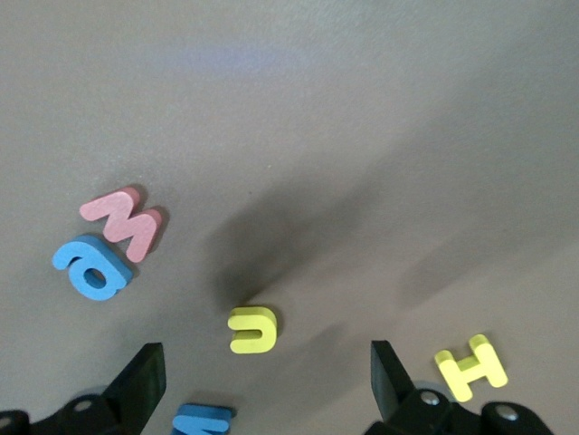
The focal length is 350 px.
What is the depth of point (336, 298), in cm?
18.1
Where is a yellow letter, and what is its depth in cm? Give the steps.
Location: (251, 329)
Opposite edges: (252, 305), (252, 353)
Span in the image = 353 - 305 = 48 px
Physical span ≈ 2.5 cm
Depth = focal length × physical span / span in the image = 350 × 2.5 / 48 = 18.2 cm
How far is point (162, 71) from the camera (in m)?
0.146
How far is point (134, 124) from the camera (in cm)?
15.3
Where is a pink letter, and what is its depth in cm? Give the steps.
Location: (122, 222)
Opposite edges: (102, 197), (152, 243)
Span in the image = √((152 - 102)² + (243 - 197)²) = 68 px
Physical span ≈ 3.0 cm
Depth = focal length × physical span / span in the image = 350 × 3.0 / 68 = 15.4 cm
